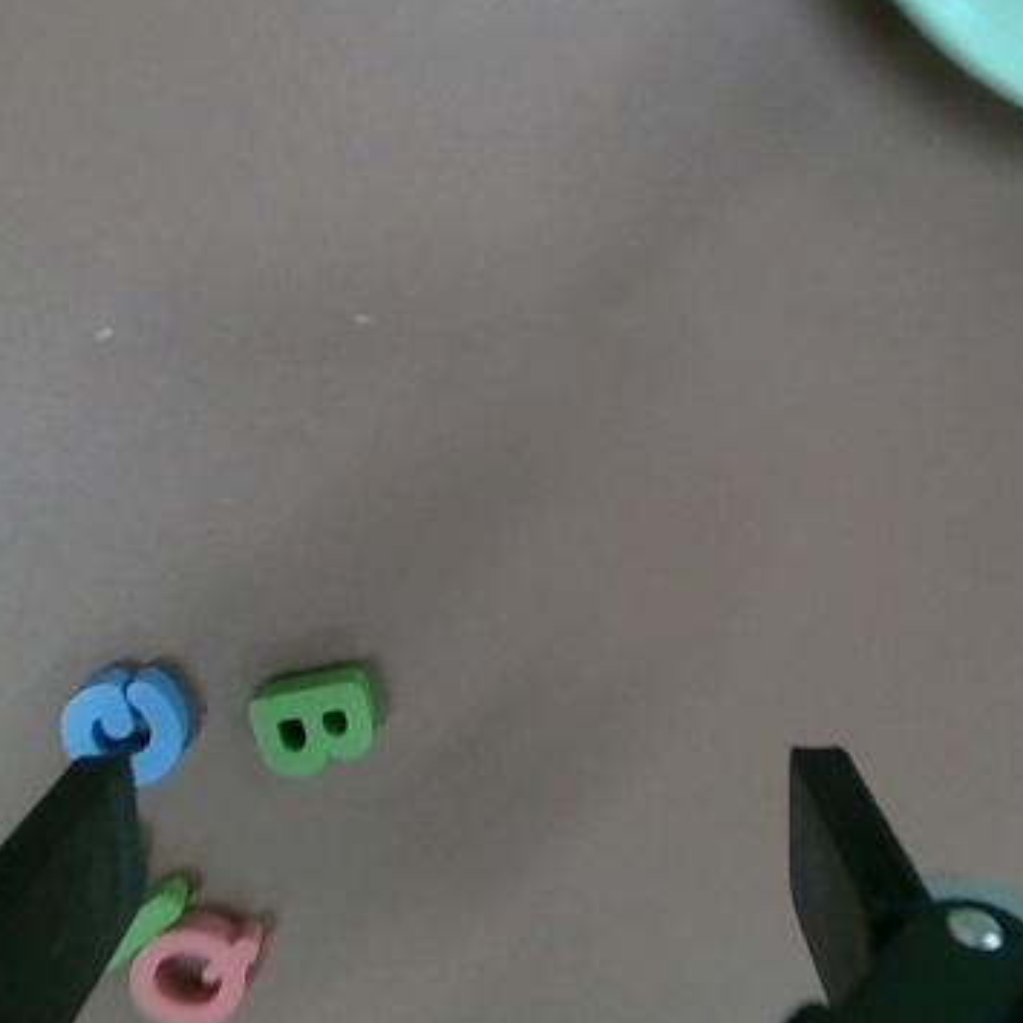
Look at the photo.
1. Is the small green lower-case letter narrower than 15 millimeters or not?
no
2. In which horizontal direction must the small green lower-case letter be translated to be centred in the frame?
right
